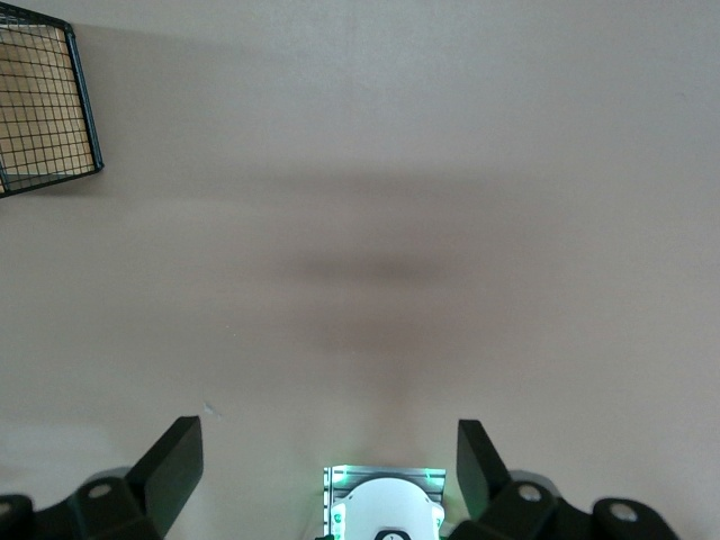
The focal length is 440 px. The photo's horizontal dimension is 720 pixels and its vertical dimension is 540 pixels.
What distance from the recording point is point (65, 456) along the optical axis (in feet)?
2.27

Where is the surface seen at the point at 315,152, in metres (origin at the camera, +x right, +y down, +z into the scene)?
(-0.055, -0.139, 0.508)

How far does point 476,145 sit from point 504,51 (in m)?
0.10

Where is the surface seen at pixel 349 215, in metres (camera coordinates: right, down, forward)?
(-0.017, -0.069, 0.536)

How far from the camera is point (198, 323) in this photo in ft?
1.96

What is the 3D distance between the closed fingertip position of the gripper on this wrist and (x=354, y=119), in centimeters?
40.3

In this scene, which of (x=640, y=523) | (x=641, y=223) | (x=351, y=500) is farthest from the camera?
(x=351, y=500)

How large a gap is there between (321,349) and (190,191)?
26.8 cm

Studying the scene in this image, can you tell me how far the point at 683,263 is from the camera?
0.55 metres

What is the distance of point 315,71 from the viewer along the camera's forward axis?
1.557 feet

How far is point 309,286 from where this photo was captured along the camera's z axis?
0.57 m

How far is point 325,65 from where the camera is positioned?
47.3cm

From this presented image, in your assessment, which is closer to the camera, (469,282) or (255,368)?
(469,282)

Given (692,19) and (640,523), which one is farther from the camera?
(692,19)

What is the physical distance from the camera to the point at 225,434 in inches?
26.44

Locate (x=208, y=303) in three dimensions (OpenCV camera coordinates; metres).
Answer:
(-0.208, 0.042, 0.585)

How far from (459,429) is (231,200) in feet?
1.49

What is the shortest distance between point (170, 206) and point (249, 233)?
101 mm

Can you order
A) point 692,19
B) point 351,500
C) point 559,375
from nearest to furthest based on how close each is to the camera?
point 692,19, point 559,375, point 351,500

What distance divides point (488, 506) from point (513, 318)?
515 mm

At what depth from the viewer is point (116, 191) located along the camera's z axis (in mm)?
529

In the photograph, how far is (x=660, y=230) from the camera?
0.54 meters

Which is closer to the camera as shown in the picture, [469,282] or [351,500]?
[469,282]

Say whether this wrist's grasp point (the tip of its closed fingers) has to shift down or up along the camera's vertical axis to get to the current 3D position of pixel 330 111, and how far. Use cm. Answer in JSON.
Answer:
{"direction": "up", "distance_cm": 24.0}

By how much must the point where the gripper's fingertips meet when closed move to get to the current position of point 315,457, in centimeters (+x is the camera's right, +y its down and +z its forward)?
(-6.4, 23.4, 52.3)

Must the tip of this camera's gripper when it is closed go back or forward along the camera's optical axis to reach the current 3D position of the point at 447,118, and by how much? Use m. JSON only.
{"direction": "forward", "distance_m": 0.328}

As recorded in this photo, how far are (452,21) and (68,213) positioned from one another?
508 mm
